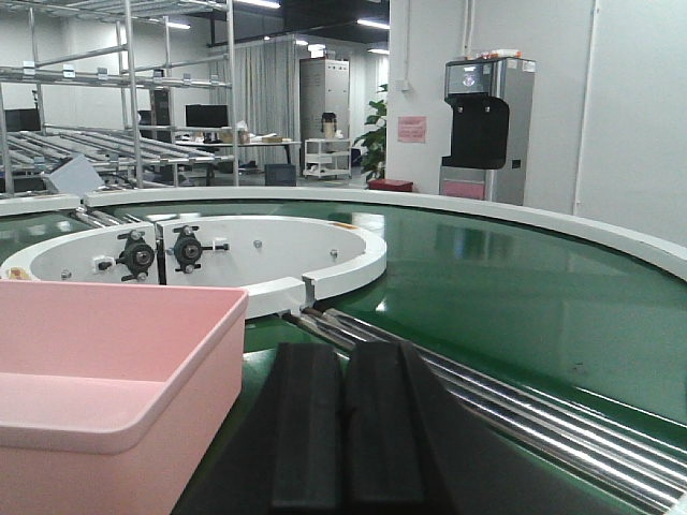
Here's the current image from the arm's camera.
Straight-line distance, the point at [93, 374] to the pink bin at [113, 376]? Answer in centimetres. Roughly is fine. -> 2
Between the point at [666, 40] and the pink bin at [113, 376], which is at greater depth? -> point at [666, 40]
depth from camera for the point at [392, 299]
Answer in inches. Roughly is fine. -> 31
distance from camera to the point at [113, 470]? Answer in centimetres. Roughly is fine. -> 30
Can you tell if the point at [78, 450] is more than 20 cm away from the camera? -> Yep.
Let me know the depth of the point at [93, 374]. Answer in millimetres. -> 538
